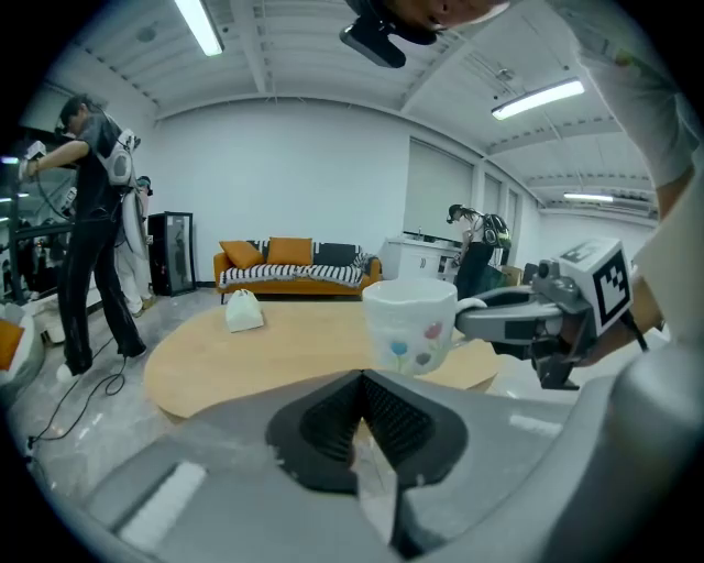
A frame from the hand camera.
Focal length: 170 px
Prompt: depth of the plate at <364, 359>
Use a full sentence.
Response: I can't answer that: there isn't a plate in the photo.

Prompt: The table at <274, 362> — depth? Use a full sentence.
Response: The estimated depth of the table at <274, 362> from the camera is 0.32 meters.

